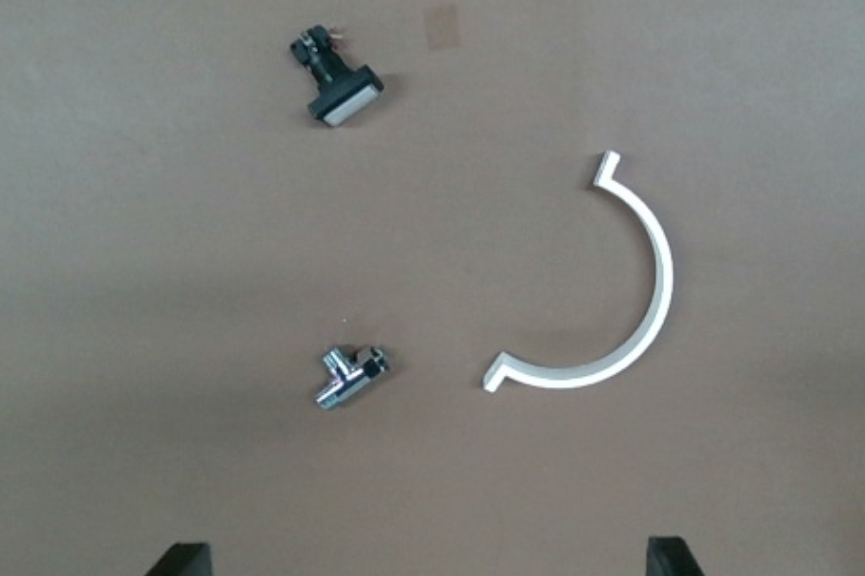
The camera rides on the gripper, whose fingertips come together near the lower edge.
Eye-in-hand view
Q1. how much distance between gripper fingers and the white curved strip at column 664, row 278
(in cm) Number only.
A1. 39.9

